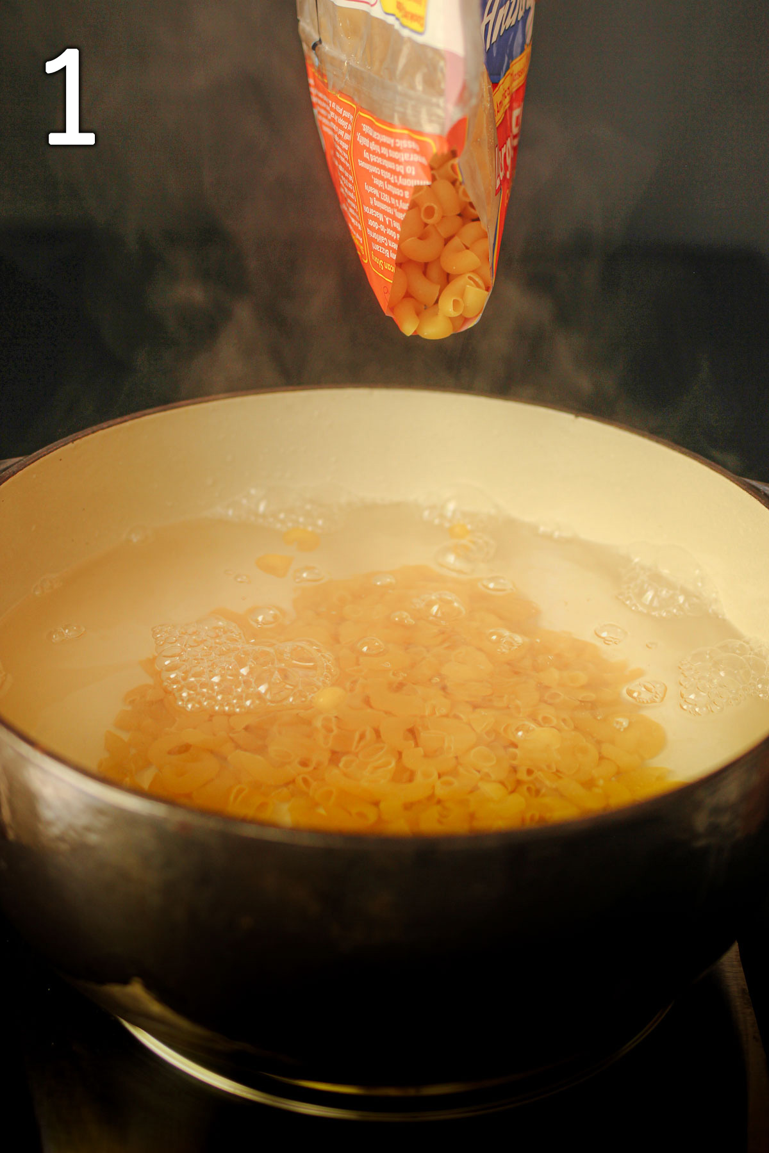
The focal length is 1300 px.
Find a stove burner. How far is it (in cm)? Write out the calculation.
Location: (404, 1096)
Edge pixels: (150, 1050), (662, 1018)
Apparent size = √((662 - 150)² + (1050 - 1018)²) = 513 px
True size ≈ 17.5 cm
Distance = focal length · true size / apparent size = 1300 · 17.5 / 513 = 44.3 cm
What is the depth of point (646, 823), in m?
0.385
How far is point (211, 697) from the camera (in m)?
0.556
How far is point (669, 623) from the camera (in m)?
0.632
